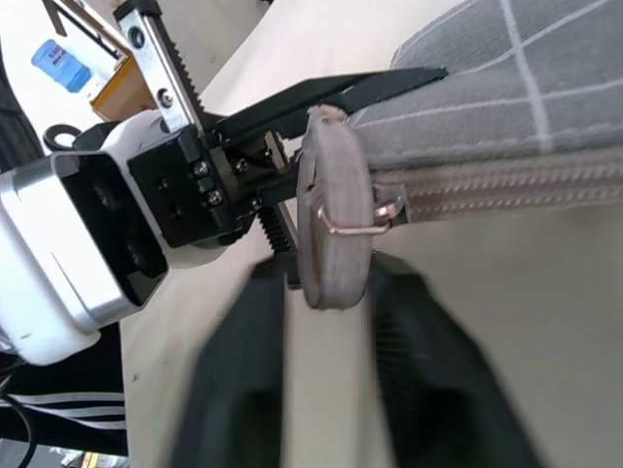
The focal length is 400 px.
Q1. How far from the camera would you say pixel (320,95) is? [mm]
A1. approx. 120 mm

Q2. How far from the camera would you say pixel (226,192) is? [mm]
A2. approx. 128 mm

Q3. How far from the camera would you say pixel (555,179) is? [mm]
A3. approx. 71 mm

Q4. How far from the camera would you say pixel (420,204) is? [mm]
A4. approx. 80 mm

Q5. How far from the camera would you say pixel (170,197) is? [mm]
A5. approx. 126 mm

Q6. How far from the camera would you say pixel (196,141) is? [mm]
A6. approx. 121 mm

